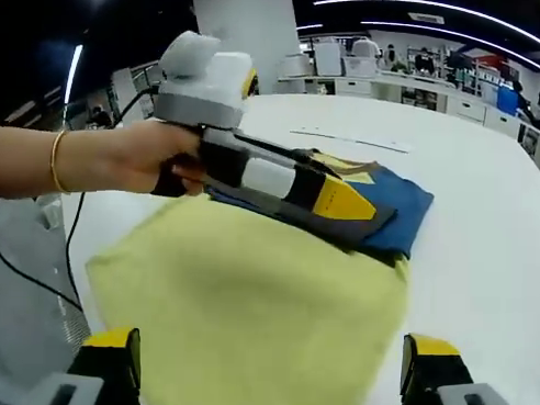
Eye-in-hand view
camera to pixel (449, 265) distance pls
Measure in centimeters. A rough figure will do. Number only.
19

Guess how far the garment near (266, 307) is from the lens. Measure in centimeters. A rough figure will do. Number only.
19

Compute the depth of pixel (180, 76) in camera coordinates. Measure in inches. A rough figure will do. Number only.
6

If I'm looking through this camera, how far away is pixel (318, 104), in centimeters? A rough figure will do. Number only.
87

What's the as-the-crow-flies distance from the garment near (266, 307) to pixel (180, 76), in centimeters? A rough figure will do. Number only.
20

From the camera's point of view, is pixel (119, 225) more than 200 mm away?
Yes.

